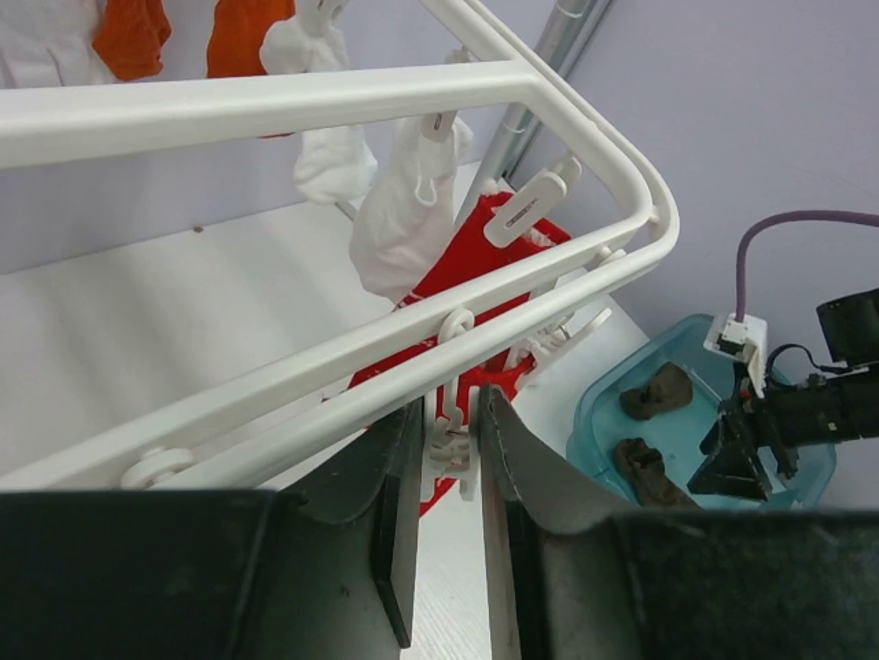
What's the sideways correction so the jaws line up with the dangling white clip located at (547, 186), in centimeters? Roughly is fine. 4 cm right
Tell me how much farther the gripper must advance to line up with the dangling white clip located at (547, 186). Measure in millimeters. 95 mm
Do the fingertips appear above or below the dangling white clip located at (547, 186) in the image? below
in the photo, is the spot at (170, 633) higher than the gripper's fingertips no
